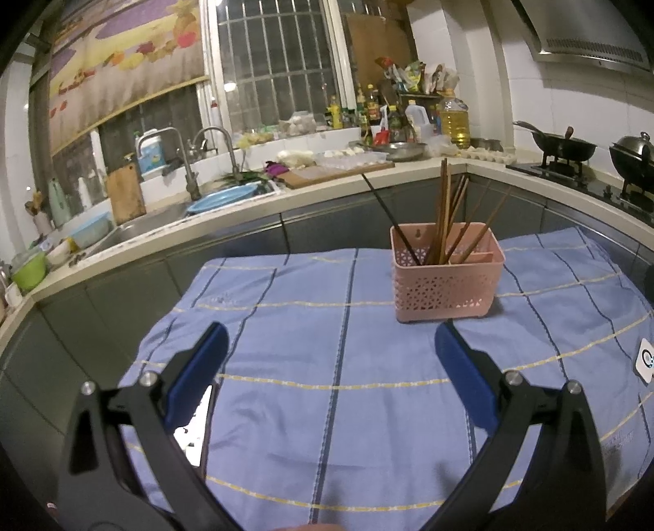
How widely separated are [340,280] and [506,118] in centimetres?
128.4

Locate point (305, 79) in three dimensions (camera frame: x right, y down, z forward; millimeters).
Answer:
(-149, -1044, 1197)

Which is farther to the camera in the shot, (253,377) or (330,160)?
(330,160)

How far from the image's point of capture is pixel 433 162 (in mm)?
896

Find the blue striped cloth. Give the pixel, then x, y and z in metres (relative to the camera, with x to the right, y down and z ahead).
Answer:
(327,367), at (-0.005, 0.143, 0.312)

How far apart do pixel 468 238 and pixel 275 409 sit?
14.86 inches

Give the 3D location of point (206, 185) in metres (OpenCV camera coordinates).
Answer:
(-0.565, -0.332, 1.016)

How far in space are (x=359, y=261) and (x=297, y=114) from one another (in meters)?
0.93

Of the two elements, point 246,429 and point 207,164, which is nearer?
point 246,429

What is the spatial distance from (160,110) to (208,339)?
1.35m

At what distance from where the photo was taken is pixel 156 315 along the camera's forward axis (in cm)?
68.0

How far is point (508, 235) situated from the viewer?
77.3 centimetres

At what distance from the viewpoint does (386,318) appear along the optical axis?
0.38 metres

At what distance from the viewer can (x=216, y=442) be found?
8.54 inches

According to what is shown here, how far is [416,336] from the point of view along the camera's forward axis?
0.34 metres

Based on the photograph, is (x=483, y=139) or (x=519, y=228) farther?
(x=483, y=139)

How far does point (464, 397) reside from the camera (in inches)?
2.95

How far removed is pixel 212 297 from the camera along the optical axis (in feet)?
1.53
